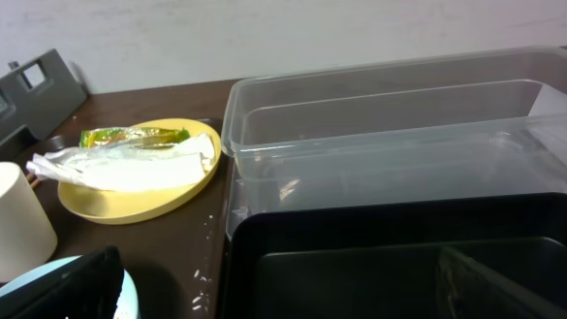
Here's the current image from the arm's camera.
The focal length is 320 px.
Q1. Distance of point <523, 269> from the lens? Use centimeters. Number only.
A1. 23.6

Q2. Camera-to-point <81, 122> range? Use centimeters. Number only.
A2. 50.6

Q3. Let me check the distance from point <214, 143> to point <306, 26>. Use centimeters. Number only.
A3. 28.6

